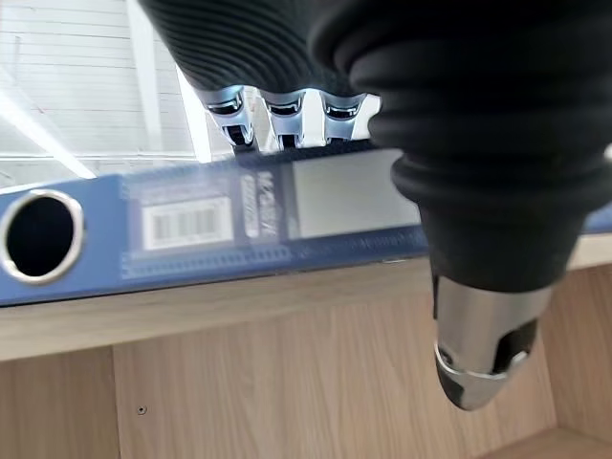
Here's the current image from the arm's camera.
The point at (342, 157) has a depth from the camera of 104 mm.
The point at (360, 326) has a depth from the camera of 412 mm.
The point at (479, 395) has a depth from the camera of 83 mm.
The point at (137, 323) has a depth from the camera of 104 mm.
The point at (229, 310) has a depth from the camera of 107 mm.
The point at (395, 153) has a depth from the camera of 104 mm.
